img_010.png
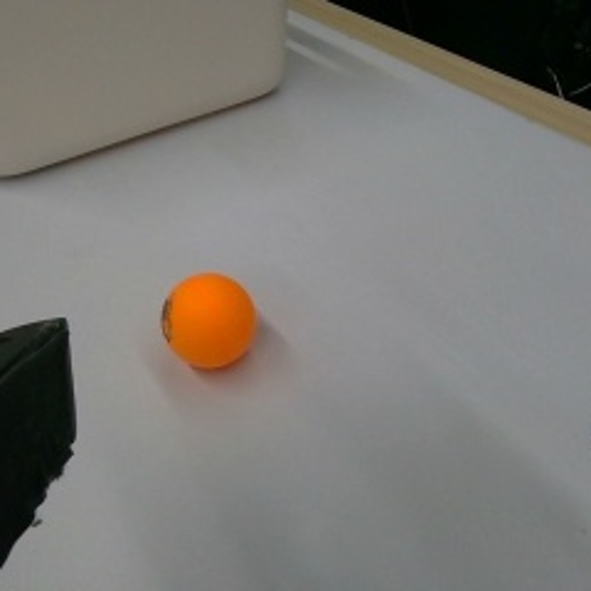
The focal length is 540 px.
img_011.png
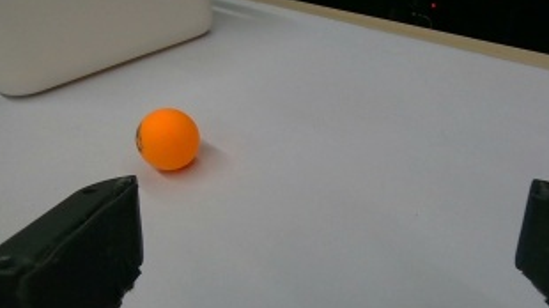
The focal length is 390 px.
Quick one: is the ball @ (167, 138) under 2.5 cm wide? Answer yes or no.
No.

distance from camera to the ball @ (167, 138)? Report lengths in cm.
Roughly 23.5 cm.

